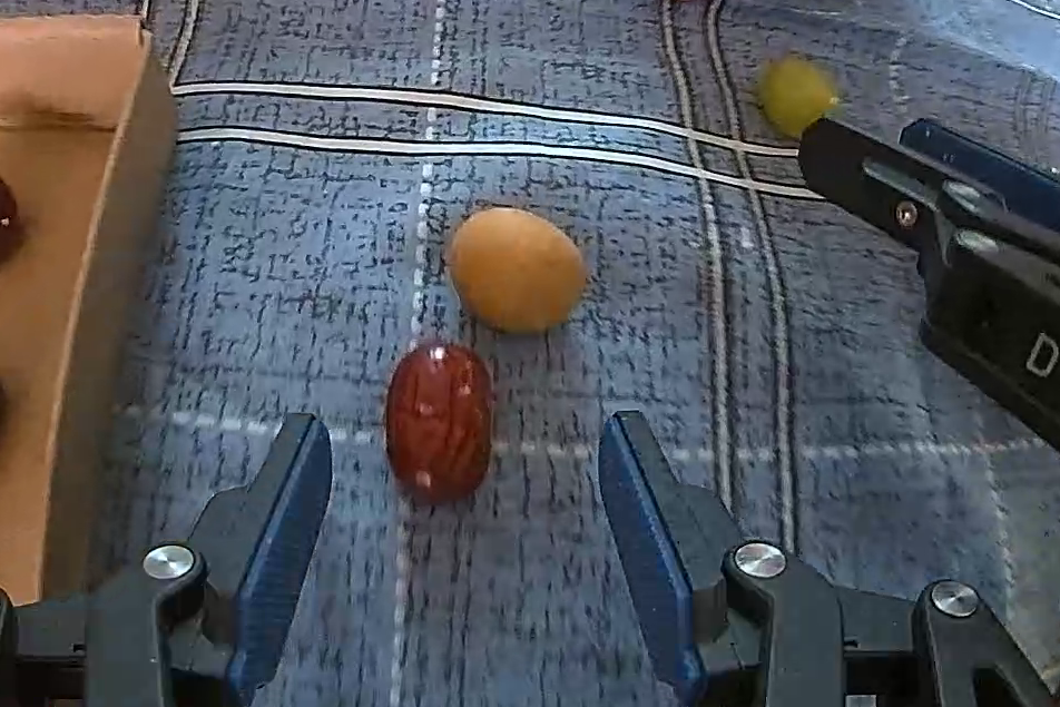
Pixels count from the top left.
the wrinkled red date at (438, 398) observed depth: 12.4 cm
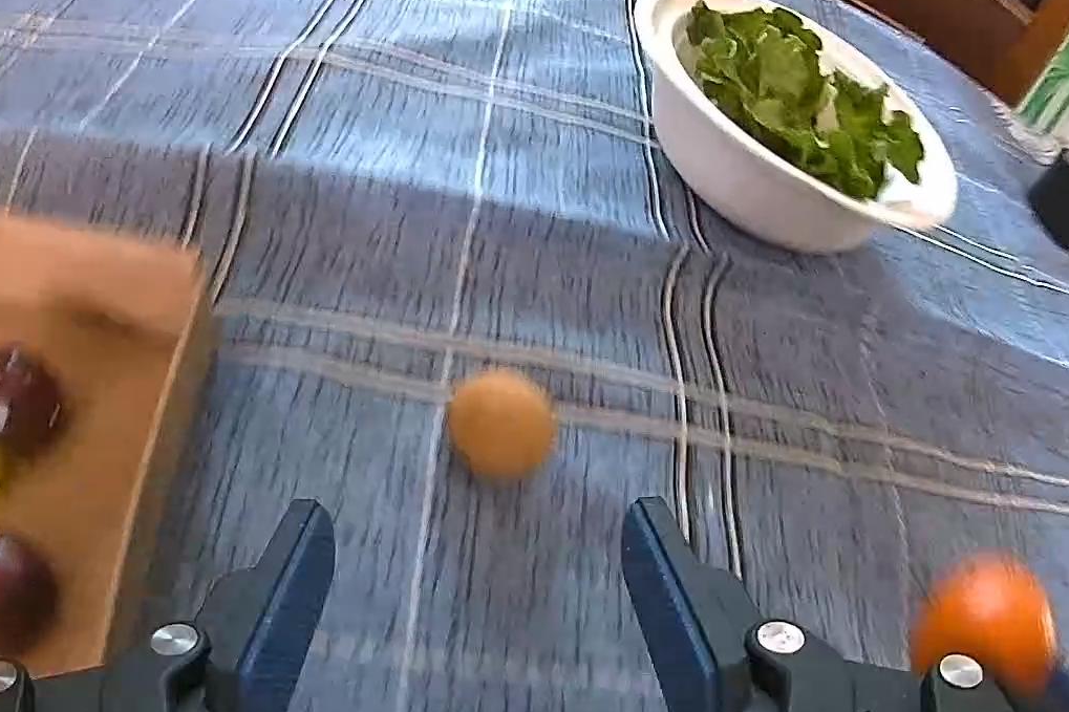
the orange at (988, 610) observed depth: 8.6 cm
